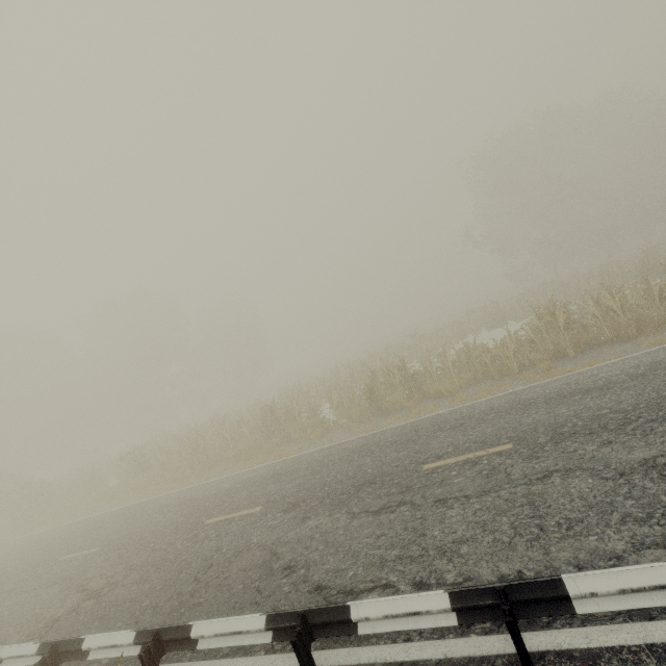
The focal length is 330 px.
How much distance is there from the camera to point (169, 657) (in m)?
4.66

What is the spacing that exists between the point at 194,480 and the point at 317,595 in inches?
473

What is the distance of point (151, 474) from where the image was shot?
1769 centimetres

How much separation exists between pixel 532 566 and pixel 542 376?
24.6ft

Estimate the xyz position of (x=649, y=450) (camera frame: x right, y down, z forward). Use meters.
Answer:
(4.52, 1.67, 4.75)

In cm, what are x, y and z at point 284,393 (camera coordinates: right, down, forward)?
(-336, 423, 2316)

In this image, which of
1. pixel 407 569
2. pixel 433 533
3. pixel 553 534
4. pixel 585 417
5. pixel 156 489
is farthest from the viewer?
pixel 156 489

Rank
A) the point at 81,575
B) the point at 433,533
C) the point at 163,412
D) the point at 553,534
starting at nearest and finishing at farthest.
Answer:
the point at 553,534 → the point at 433,533 → the point at 81,575 → the point at 163,412

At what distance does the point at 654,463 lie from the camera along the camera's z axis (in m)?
4.48

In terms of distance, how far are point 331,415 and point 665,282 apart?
14.9 metres

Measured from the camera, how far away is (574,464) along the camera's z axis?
509 centimetres

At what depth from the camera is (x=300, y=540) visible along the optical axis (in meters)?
6.06

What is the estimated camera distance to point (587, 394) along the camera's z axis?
7.21 meters

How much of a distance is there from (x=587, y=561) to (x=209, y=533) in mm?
7447

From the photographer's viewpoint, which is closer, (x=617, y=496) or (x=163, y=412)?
(x=617, y=496)

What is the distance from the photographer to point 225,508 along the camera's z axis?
9.04 meters

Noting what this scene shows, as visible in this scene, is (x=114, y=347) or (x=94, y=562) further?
(x=114, y=347)

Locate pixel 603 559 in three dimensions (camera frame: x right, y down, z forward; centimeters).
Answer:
(285, 239, 352)

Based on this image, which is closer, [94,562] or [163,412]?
[94,562]

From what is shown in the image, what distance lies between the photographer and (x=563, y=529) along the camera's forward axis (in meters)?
4.06

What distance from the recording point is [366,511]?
20.0 ft
